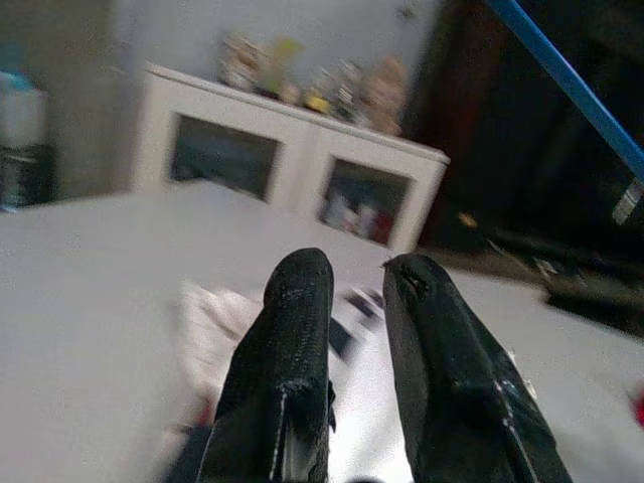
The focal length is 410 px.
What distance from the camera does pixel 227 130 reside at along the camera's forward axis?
927 millimetres

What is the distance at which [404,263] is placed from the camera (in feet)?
0.278

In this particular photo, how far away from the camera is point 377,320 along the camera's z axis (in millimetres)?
325

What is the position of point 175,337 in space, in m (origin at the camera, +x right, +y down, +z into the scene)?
(-0.118, 0.076, 0.322)

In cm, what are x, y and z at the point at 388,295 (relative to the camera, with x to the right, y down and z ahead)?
(1.4, 1.2, 9.2)

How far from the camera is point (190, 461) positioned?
0.193 meters

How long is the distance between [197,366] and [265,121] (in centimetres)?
73.4

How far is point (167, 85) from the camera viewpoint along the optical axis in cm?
85.2

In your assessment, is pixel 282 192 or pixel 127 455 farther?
pixel 282 192

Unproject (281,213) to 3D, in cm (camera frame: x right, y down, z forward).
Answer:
(-8.0, -5.1, 75.4)

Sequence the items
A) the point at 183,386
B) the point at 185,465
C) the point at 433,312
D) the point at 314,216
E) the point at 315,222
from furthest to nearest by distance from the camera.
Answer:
the point at 314,216
the point at 315,222
the point at 183,386
the point at 185,465
the point at 433,312

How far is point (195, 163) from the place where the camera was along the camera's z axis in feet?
3.098

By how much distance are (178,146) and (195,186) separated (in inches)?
8.49

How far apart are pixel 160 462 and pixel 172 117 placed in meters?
0.805

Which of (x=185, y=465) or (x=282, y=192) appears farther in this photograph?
(x=282, y=192)

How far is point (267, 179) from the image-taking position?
0.995 meters

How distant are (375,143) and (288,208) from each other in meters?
0.273

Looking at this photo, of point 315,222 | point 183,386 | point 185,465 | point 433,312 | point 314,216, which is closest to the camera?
point 433,312

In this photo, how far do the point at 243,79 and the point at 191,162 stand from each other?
14.46 inches

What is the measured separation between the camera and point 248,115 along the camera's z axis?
91.5cm

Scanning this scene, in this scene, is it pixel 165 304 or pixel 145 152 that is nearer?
pixel 165 304

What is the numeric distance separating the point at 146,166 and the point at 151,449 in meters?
0.790

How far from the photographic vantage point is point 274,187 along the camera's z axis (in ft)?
3.264
